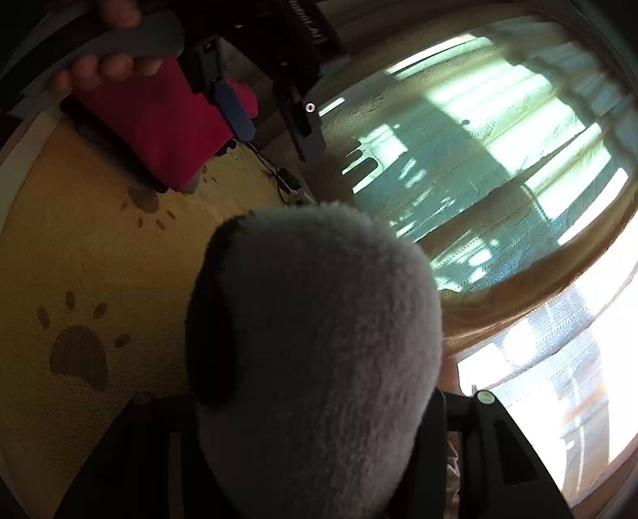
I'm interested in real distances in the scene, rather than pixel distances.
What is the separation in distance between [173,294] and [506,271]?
0.592m

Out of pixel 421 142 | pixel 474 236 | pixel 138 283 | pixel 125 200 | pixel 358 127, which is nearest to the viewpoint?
pixel 138 283

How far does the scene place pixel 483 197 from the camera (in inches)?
19.61

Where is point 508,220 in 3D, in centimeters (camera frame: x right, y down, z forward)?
(43.2, -9.4, 43.8)

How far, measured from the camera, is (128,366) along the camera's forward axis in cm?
11.2

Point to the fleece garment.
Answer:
(317, 340)

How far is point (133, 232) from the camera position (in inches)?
6.89

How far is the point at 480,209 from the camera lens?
1.502ft

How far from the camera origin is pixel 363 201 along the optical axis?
0.640 metres

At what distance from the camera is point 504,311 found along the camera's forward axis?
0.361 meters

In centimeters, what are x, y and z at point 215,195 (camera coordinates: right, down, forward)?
(-15.2, -9.6, 33.6)

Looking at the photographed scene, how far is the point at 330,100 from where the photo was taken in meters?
0.688

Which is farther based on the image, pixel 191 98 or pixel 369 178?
pixel 369 178

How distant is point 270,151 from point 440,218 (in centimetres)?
56.0

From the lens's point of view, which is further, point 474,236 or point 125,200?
point 474,236

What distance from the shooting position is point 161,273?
0.182 meters

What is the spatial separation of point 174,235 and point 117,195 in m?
0.075

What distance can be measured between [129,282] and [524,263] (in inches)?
25.85
